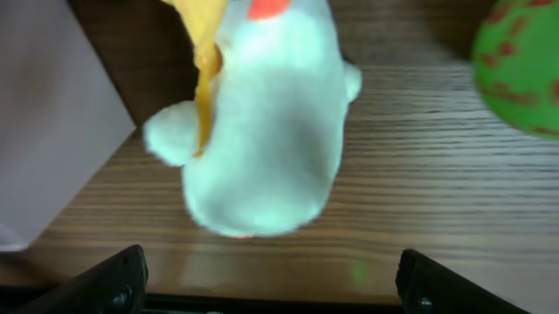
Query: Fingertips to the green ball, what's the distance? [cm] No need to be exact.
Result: approx. 10 cm
